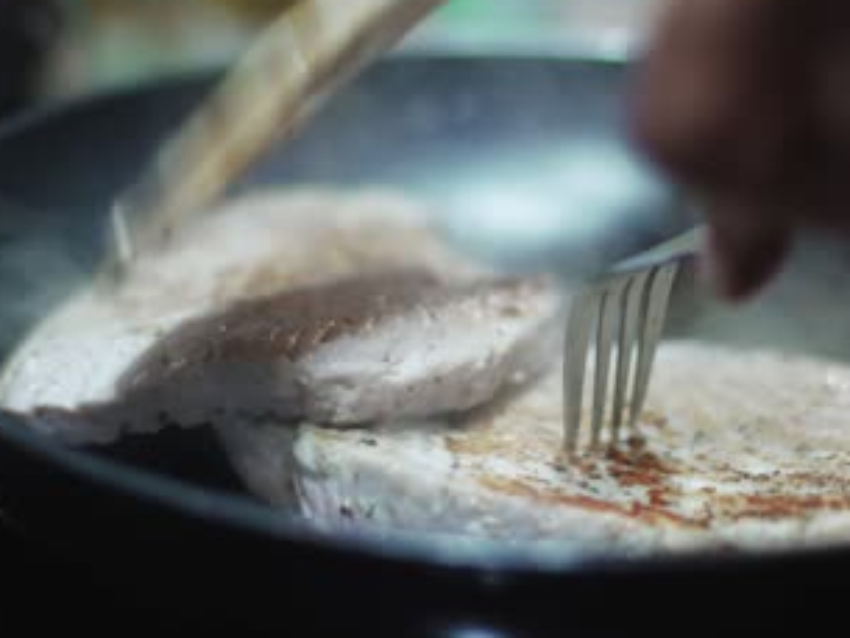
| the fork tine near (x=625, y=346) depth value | 35.2 centimetres |
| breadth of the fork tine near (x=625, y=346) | 0.4 centimetres |
